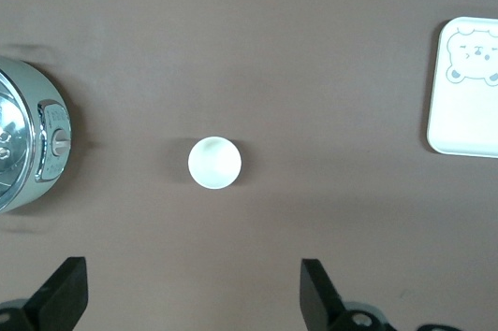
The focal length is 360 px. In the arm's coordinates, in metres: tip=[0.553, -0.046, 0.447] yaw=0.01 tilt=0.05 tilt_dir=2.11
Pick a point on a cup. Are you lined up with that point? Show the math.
Cup: at (214, 158)
Spot straight below the gripper: (216, 170)
Offset right in the image ≈ -0.002 m
Offset up in the image ≈ 0.019 m
Image right, in the arm's axes = (cos(yaw), sin(yaw)) = (cos(0.01), sin(0.01)) = (1.000, 0.010)
Image up, in the arm's axes = (-sin(yaw), cos(yaw)) = (-0.010, 1.000)
Move = offset right · image right + offset up · image up = -0.002 · (1.000, 0.010) + 0.019 · (-0.010, 1.000) = (-0.002, 0.019) m
Goal = tip + move = (0.553, -0.046) + (-0.002, 0.019) = (0.551, -0.027) m
Length of the move = √((-0.002)² + 0.019²) = 0.019 m
Lined up (within 0.02 m)? 0.019 < 0.02, so yes
